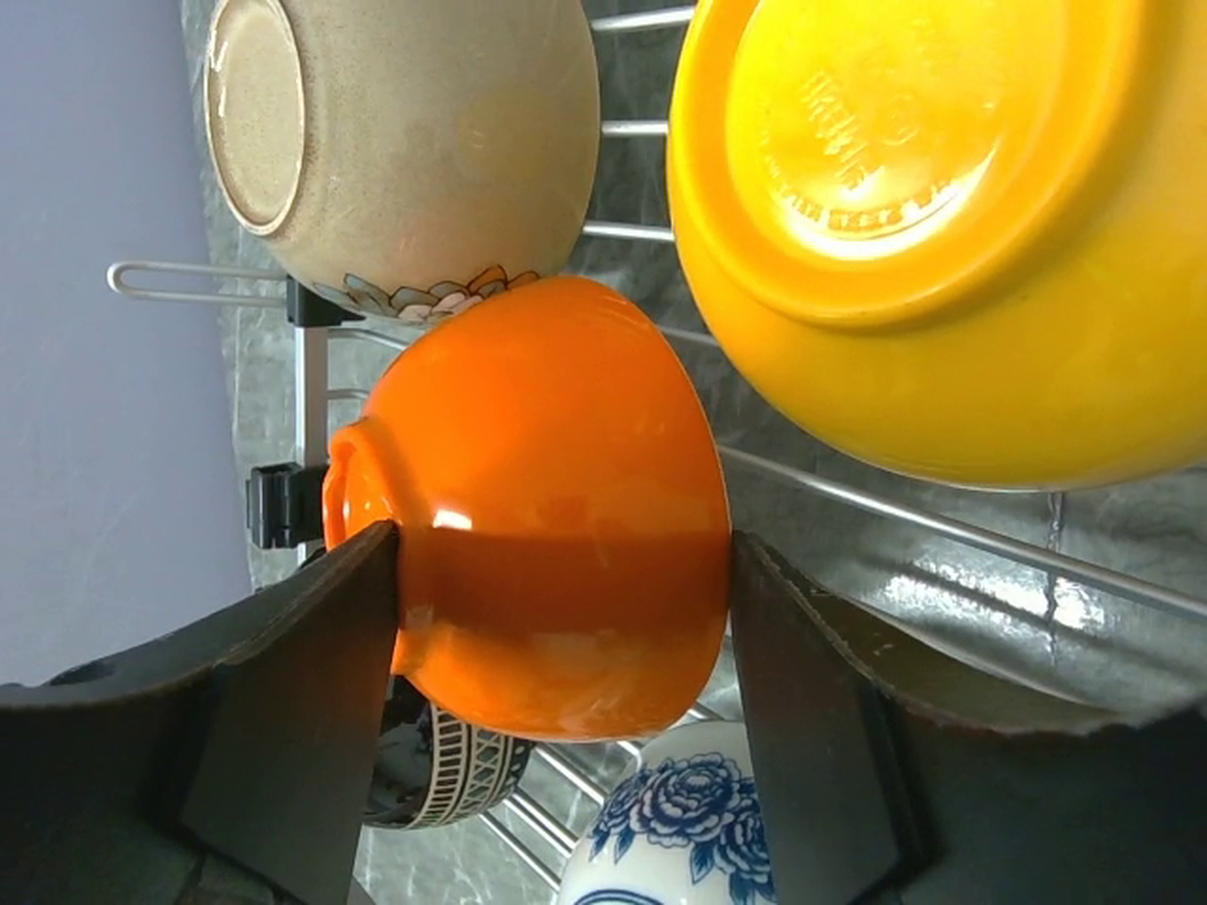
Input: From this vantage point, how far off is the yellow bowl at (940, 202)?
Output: 7.6 cm
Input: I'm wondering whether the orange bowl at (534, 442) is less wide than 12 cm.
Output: yes
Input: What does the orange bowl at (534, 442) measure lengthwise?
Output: 9.7 cm
